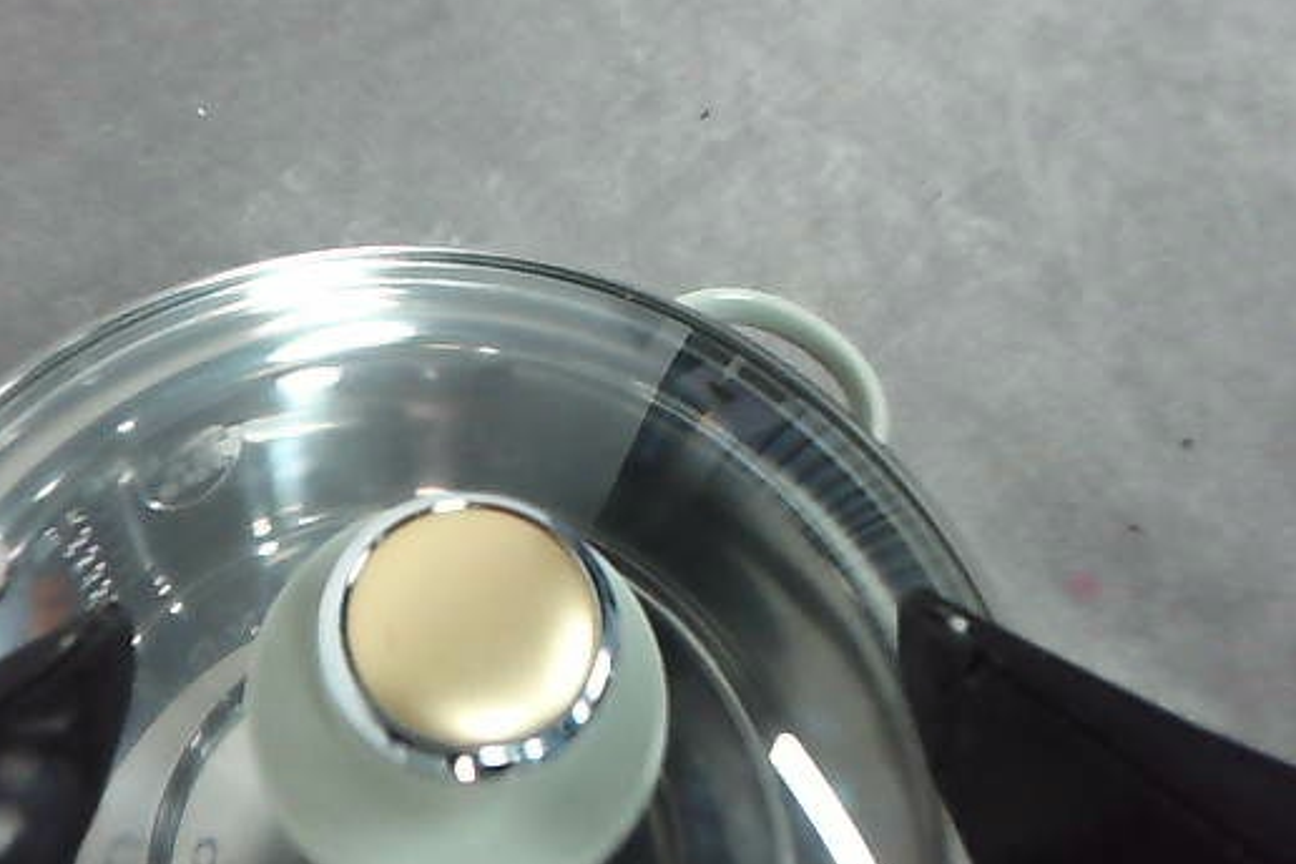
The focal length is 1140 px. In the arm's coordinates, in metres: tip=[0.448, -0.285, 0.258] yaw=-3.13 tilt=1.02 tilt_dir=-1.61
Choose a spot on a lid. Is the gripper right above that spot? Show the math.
Lid: at (423, 629)
Going straight down, the gripper lands at: (496, 762)
Gap right in the image: about -0.012 m
Gap up in the image: about 0.019 m
Image right, in the arm's axes = (cos(yaw), sin(yaw)) = (cos(-3.13), sin(-3.13)) = (-1.000, -0.012)
Image up, in the arm's axes = (-sin(yaw), cos(yaw)) = (0.012, -1.000)
Move = gap right * image right + gap up * image up = -0.012 * (-1.000, -0.012) + 0.019 * (0.012, -1.000) = (0.012, -0.019) m
Target = tip + move = (0.448, -0.285) + (0.012, -0.019) = (0.460, -0.304) m
Distance to move = sqrt(0.012^2 + (-0.019)^2) = 0.022 m
Lined up (within 0.02 m)? 0.022 >= 0.02, so no
